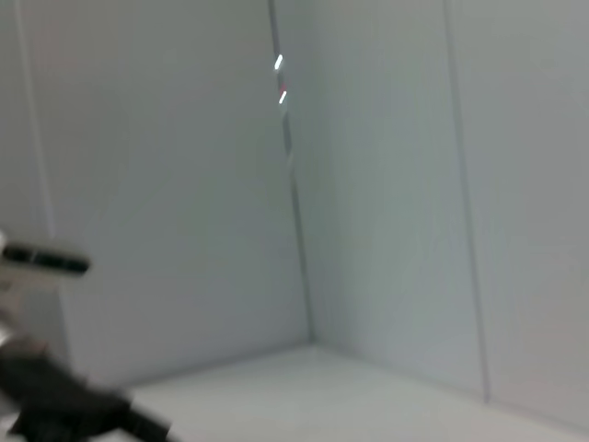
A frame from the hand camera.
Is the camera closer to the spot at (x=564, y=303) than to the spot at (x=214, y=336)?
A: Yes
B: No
A
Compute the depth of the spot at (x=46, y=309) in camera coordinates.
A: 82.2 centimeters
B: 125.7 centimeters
A
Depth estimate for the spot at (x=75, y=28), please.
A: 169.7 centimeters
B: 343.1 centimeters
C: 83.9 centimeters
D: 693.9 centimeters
C
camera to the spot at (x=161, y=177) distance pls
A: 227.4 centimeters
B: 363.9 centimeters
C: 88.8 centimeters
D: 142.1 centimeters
C
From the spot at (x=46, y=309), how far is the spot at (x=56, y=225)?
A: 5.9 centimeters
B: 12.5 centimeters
B
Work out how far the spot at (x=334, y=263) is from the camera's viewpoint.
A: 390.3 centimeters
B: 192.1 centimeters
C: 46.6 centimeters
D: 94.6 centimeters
D
